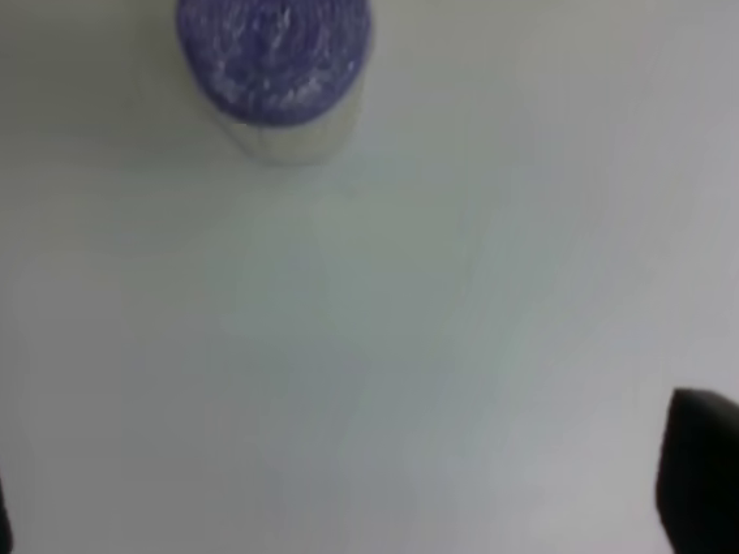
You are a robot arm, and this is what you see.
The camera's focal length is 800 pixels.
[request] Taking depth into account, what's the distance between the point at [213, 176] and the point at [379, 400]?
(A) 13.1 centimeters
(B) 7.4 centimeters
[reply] A
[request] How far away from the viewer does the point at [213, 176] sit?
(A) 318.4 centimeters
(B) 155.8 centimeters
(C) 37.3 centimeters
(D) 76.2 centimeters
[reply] C
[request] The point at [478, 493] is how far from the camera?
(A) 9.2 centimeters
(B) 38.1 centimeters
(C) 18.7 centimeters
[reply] B
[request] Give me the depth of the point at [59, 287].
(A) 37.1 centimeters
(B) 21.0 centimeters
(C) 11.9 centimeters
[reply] A
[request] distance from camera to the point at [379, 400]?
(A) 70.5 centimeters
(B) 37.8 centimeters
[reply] B
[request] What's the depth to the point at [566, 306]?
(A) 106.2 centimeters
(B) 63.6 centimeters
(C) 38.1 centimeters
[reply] C
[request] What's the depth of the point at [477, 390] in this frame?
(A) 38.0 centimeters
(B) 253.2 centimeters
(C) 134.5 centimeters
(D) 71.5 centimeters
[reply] A
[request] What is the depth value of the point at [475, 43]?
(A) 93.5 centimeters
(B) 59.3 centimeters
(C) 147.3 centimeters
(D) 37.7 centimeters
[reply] D
